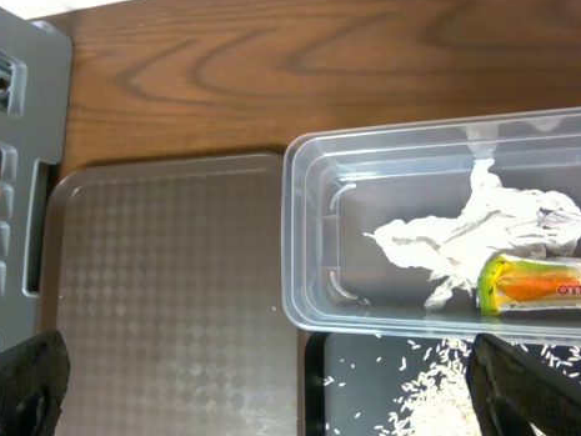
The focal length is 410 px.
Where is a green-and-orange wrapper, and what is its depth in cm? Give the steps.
Pixel: (525, 284)
Edge pixels: (571, 259), (571, 307)
Size in the image = 307 − 259 = 48 px
Physical size ≈ 3.4 cm
Depth = focal length × physical size ÷ size in the image = 410 × 3.4 ÷ 48 = 29.0 cm
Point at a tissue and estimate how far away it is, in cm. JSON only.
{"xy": [522, 222], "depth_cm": 29.6}
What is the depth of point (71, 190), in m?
0.460
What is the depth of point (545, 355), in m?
0.302
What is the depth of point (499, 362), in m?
0.083
